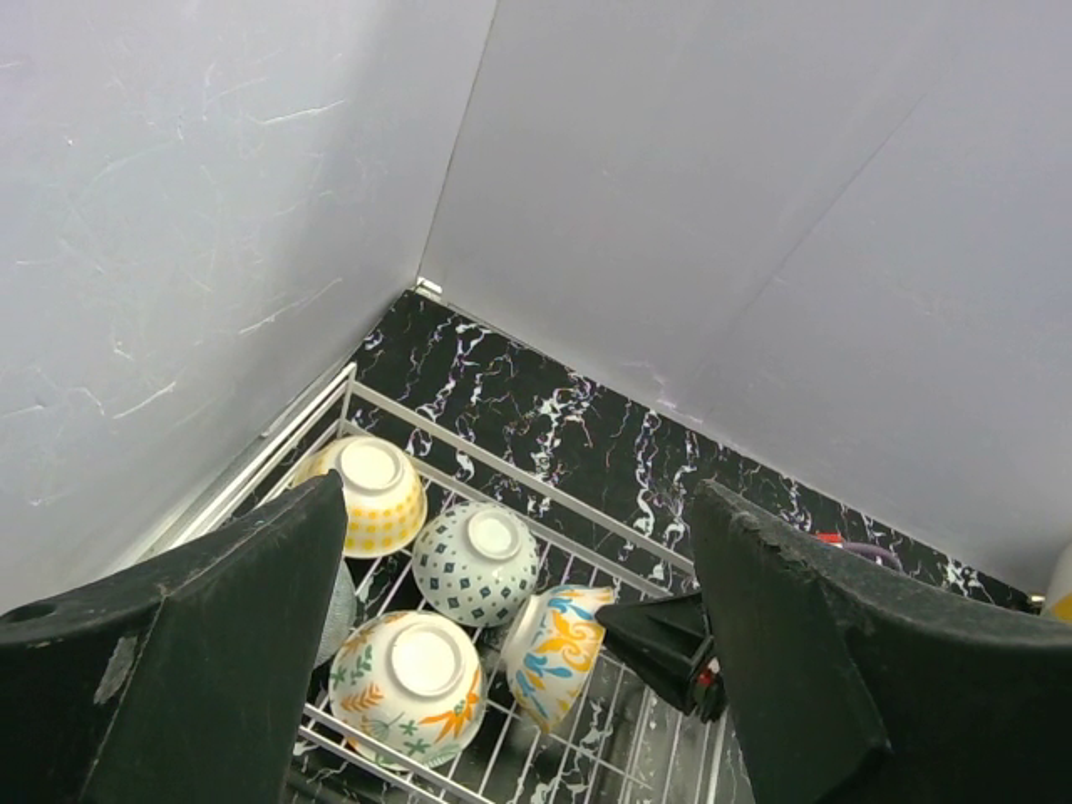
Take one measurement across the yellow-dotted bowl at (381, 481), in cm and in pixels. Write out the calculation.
Physical span ≈ 10.8 cm
Edge pixels: (332, 444), (405, 546)
Apparent span = √((405 − 332)² + (546 − 444)²) = 125 px
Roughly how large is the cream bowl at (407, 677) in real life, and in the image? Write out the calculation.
Physical span ≈ 11.3 cm
Edge pixels: (329, 690), (484, 690)
Apparent span = 484 − 329 = 155 px
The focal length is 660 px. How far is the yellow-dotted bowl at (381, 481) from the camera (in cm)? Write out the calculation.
Distance from the camera = focal length × physical span ÷ apparent span = 660 × 10.8 ÷ 125 = 57.0 cm
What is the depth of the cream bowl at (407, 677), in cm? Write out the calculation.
Distance from the camera = focal length × physical span ÷ apparent span = 660 × 11.3 ÷ 155 = 48.1 cm
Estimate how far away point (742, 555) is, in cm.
11.1
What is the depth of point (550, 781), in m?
0.538
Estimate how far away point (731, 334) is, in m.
0.825
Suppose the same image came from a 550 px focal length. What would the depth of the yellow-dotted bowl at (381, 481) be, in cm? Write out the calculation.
Distance from the camera = focal length × physical span ÷ apparent span = 550 × 10.8 ÷ 125 = 47.5 cm
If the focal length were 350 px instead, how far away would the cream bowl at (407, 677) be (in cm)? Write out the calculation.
Distance from the camera = focal length × physical span ÷ apparent span = 350 × 11.3 ÷ 155 = 25.5 cm
